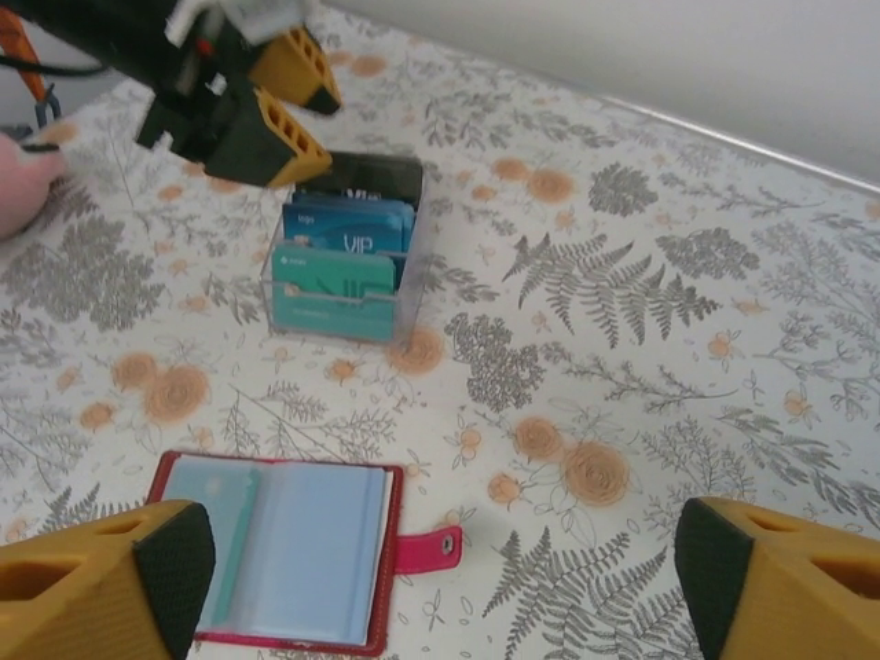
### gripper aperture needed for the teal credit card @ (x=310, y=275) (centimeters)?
~6.0 centimeters

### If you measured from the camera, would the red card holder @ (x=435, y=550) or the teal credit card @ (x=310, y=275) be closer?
the red card holder

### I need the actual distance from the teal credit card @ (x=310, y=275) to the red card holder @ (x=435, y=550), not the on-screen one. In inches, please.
~7.9 inches

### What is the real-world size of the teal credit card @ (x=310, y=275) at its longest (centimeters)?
~8.9 centimeters

